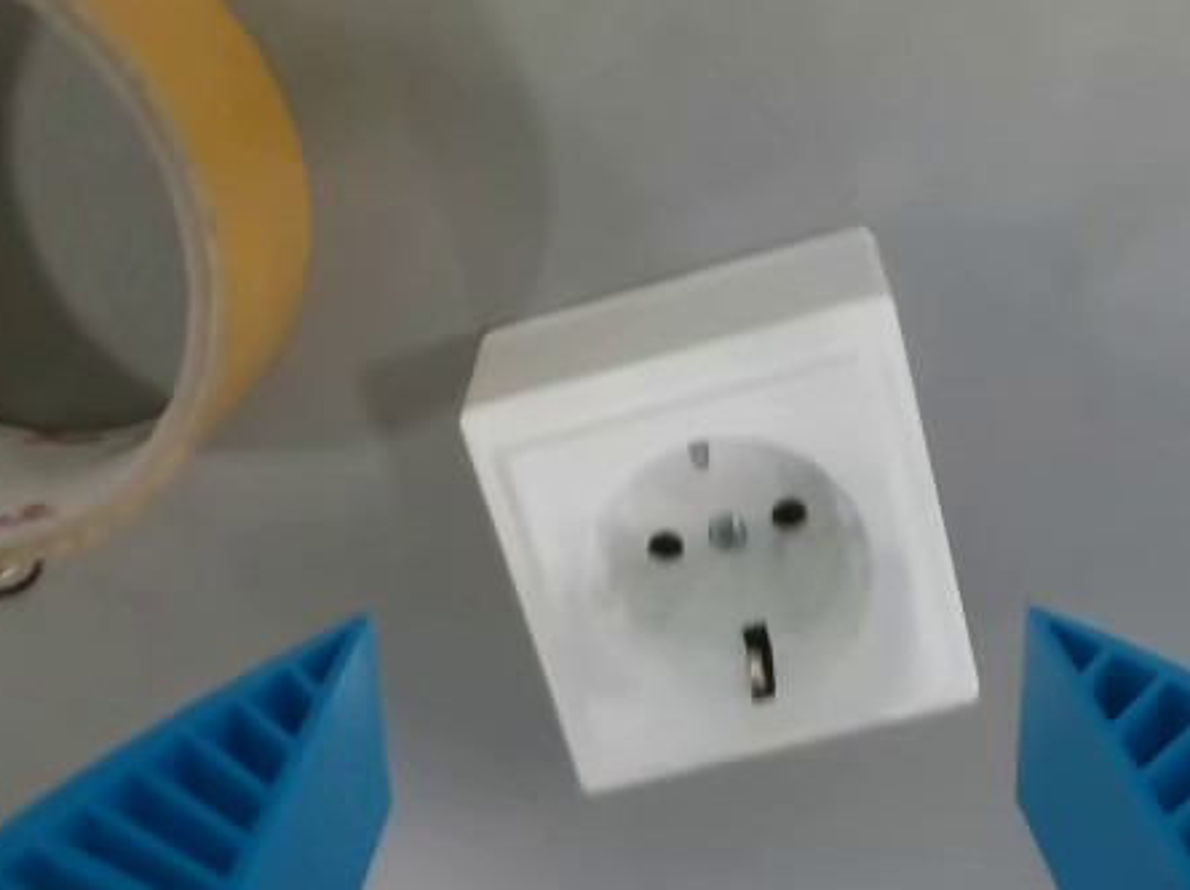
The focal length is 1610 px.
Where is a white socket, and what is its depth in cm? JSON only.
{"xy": [701, 461], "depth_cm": 22.6}
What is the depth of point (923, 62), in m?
0.245
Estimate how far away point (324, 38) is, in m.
0.245
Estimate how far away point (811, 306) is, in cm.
22.2
